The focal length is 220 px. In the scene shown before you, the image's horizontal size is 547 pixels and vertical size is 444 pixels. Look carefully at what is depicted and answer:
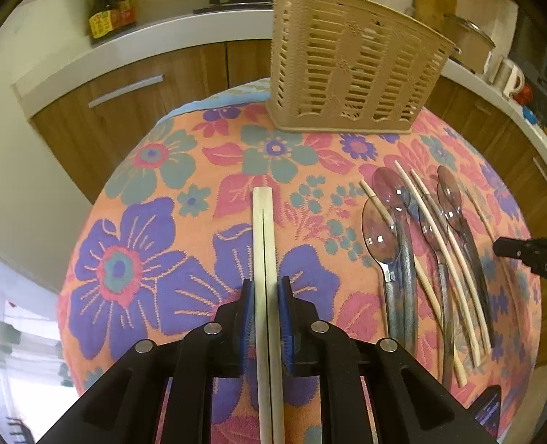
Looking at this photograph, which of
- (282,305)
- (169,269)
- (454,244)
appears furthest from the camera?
(454,244)

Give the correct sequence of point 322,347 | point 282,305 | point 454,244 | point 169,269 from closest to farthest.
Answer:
point 322,347 < point 282,305 < point 169,269 < point 454,244

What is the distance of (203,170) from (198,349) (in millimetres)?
143

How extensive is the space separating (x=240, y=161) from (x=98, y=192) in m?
0.468

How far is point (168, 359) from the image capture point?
0.200 ft

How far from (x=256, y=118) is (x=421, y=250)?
0.200 meters

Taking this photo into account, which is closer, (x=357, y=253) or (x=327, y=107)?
(x=357, y=253)

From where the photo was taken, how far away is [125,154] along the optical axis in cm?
36.9

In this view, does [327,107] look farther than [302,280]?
Yes

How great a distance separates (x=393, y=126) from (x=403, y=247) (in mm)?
160

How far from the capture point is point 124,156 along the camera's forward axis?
0.373 metres

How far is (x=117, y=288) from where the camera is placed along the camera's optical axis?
0.118 metres

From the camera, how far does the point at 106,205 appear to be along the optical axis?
15.0cm

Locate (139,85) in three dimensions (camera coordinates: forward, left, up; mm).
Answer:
(260, 213, 223)

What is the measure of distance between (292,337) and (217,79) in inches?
14.88

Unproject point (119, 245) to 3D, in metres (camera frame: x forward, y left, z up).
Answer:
(0.134, 0.112, -0.016)

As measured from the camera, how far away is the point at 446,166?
21.3cm

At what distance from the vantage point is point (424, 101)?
19.4cm

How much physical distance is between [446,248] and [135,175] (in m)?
0.269

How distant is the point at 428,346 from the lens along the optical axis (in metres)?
0.111

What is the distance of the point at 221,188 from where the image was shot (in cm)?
16.4

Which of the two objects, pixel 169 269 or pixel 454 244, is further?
pixel 454 244

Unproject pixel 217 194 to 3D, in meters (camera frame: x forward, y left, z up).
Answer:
(0.162, 0.041, 0.021)
